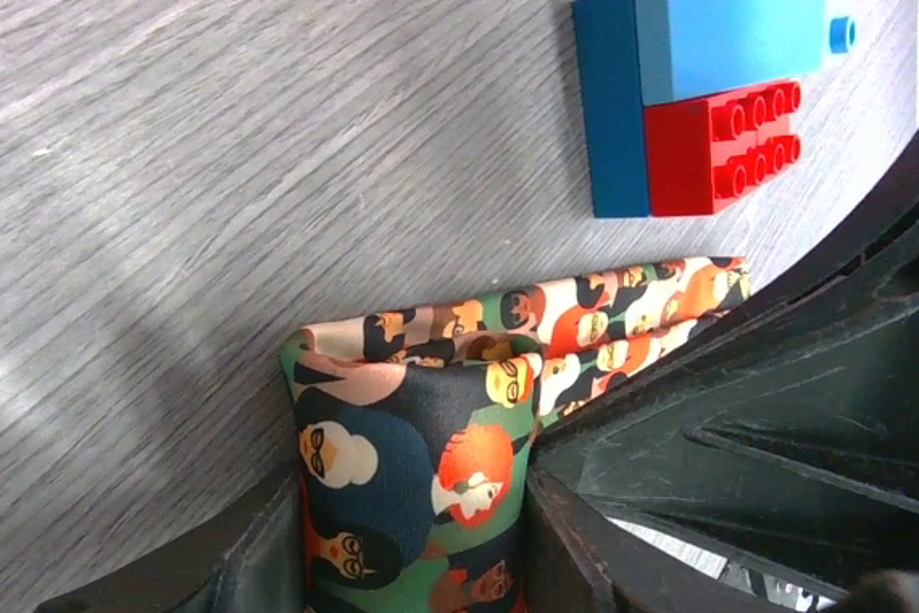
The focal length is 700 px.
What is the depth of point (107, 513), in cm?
12.7
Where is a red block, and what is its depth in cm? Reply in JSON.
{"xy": [721, 137], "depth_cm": 19.2}
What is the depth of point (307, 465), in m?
0.121
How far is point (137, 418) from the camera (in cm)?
12.8
